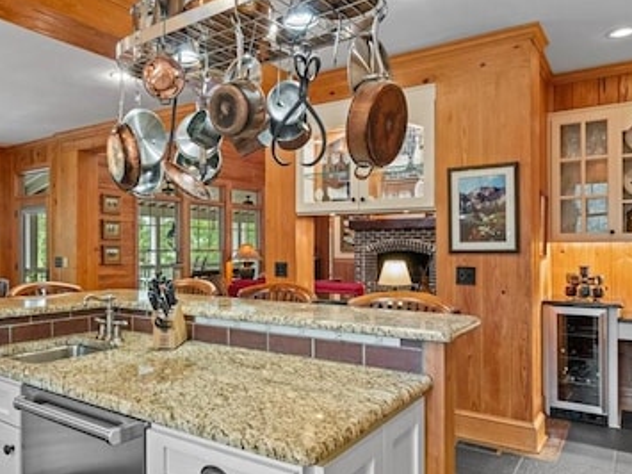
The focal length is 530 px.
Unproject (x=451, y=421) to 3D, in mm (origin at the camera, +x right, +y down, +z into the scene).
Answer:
(405, 570, 1701)

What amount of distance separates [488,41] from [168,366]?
10.0 ft

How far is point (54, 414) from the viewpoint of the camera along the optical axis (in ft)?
4.66

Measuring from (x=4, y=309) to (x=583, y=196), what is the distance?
4117mm

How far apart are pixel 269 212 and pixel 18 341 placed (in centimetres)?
264

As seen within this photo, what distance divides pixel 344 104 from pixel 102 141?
3230 mm

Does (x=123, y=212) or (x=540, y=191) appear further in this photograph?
(x=123, y=212)

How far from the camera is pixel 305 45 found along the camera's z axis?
1.97 meters

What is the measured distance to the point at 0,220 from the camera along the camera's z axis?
6958 mm

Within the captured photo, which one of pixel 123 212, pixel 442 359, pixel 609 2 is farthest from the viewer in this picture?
pixel 123 212

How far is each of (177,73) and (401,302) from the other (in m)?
1.44

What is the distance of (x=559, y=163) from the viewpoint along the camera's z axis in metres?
4.48

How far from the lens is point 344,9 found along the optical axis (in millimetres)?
1686

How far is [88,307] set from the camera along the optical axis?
2323mm

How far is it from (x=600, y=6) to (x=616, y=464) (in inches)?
105

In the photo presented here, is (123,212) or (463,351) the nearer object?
(463,351)

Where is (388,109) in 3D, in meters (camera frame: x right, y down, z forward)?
(0.23, -0.42, 1.83)

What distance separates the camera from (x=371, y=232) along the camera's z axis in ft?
25.8

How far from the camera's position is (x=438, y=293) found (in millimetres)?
3901

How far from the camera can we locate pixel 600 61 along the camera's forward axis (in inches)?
171

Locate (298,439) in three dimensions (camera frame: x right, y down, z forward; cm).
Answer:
(-4, 42, 110)

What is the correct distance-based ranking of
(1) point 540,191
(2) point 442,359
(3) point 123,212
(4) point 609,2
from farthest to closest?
(3) point 123,212, (1) point 540,191, (4) point 609,2, (2) point 442,359

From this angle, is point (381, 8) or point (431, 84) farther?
point (431, 84)
